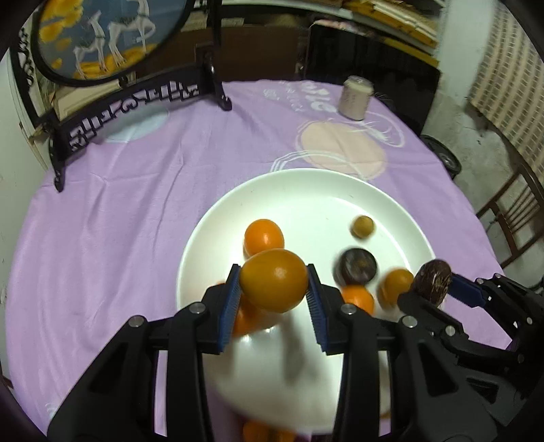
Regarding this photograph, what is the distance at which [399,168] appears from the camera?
0.305m

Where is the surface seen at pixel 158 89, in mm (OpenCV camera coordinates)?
(-222, -249, 310)

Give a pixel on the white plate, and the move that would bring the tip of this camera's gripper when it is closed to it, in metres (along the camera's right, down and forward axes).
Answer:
[204,238], offset (-0.059, -0.015, 0.046)

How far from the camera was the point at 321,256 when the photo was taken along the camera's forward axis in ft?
0.664

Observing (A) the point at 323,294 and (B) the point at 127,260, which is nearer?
(A) the point at 323,294

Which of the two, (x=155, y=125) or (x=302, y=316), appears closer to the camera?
(x=302, y=316)

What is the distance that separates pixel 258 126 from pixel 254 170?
0.384 feet

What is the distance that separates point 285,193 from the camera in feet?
0.744

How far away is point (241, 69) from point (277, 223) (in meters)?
0.983

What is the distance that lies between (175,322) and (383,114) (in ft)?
1.896

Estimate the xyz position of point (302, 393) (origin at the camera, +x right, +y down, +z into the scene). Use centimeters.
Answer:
(2.6, 14.7, 12.5)

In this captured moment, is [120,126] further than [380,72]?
No

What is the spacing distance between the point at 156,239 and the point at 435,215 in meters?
0.382

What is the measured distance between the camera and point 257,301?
10.2 cm

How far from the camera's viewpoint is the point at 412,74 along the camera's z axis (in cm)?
86.6

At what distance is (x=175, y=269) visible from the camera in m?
0.184

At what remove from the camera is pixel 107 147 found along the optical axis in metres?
0.293

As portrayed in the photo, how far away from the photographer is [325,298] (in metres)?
0.087
